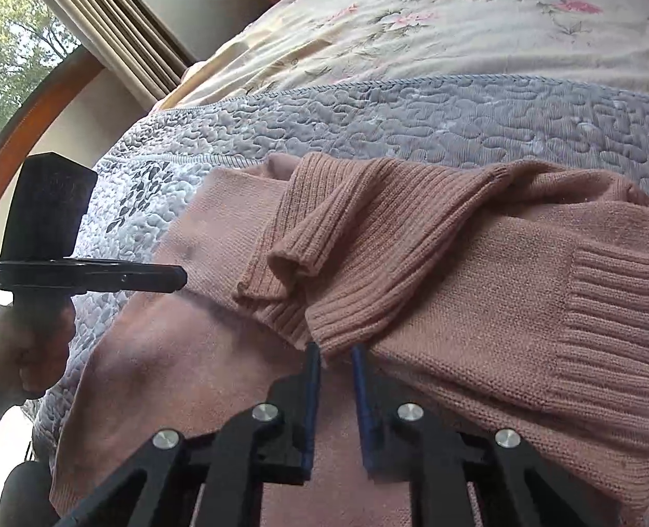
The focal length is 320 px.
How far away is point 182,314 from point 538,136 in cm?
34.3

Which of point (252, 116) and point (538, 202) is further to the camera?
point (252, 116)

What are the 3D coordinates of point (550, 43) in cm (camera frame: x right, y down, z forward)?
(28.8, -29.0, 25.7)

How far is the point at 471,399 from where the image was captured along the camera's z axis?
0.400 feet

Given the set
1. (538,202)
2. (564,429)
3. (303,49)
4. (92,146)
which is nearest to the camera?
(564,429)

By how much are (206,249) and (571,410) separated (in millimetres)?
301

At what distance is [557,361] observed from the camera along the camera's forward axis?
0.10m

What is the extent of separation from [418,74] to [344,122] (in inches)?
4.54

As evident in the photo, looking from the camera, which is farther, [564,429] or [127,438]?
[127,438]

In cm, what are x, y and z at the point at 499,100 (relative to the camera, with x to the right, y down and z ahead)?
(16.7, -16.0, 24.6)

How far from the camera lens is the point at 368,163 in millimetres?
214

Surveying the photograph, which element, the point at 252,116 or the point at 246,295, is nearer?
the point at 246,295

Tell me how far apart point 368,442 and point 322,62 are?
0.56 metres

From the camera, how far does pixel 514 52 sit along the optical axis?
276 millimetres

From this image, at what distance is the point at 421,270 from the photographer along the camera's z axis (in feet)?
0.53

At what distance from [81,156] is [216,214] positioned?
4.448 feet

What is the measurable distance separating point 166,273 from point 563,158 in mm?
299

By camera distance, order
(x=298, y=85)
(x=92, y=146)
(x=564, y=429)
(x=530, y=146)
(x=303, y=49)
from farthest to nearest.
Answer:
(x=92, y=146), (x=303, y=49), (x=298, y=85), (x=530, y=146), (x=564, y=429)

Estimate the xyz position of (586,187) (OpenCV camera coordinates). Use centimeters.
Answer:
(15.5, -4.7, 13.8)

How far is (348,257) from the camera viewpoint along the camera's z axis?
0.614ft

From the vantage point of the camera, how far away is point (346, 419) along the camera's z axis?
0.15 m

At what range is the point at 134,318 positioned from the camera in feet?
0.94

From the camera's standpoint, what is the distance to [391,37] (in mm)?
432
